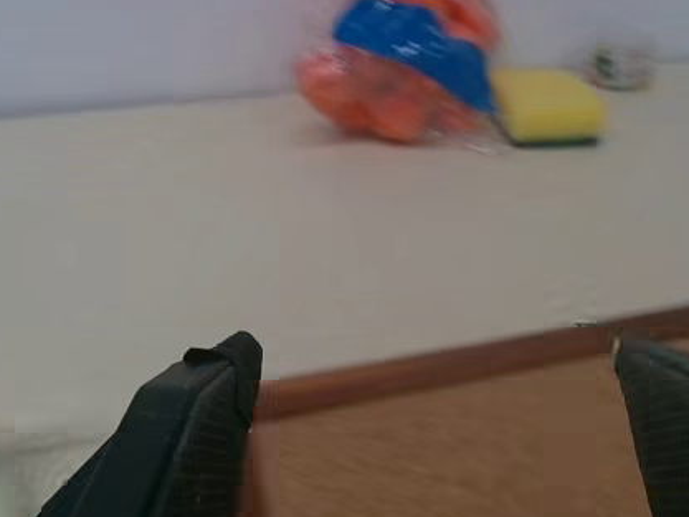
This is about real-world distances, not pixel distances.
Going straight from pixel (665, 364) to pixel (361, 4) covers 41.7 cm.
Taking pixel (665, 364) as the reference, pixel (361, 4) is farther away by 37.1 cm.
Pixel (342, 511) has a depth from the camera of 18.8 cm.
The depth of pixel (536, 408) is 22.0 cm.
